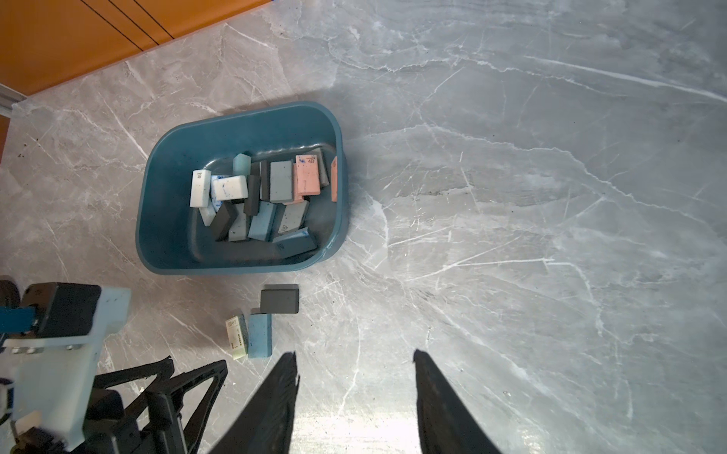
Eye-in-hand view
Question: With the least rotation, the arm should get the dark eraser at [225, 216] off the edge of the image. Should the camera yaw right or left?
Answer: right

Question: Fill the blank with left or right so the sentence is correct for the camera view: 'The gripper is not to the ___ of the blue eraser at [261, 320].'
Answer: left

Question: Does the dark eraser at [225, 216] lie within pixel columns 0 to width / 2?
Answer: yes

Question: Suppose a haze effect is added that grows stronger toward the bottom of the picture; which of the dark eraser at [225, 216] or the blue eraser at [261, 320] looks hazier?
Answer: the blue eraser

